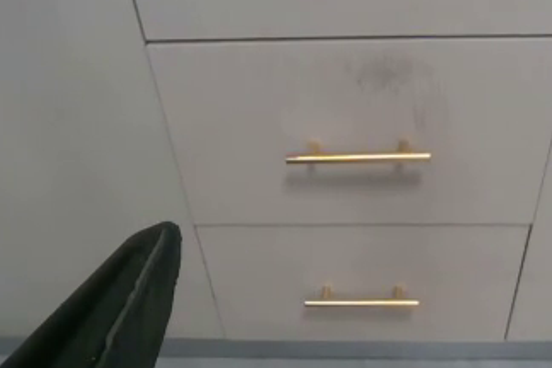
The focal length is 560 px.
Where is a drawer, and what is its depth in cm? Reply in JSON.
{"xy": [454, 264], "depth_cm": 74.7}
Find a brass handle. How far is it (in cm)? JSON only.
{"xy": [326, 302], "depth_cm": 78.5}
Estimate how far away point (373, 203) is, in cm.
67.4
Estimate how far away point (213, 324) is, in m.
0.854
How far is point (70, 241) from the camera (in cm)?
72.9
